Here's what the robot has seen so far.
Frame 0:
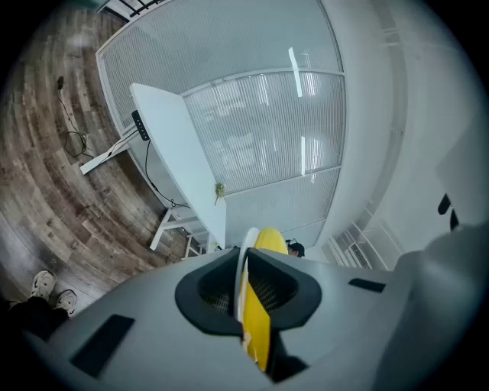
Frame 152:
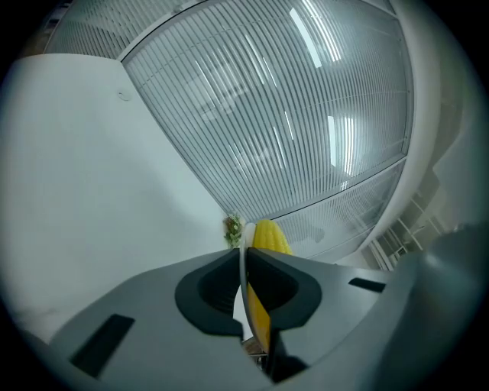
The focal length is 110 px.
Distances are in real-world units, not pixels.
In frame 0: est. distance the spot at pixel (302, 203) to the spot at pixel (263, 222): 0.66 meters
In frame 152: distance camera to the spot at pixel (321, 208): 0.72 meters
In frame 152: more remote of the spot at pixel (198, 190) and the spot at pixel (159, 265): The spot at pixel (198, 190)
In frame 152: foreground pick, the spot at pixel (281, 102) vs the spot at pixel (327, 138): The spot at pixel (281, 102)
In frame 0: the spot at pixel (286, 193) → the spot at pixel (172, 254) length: 1.71 meters
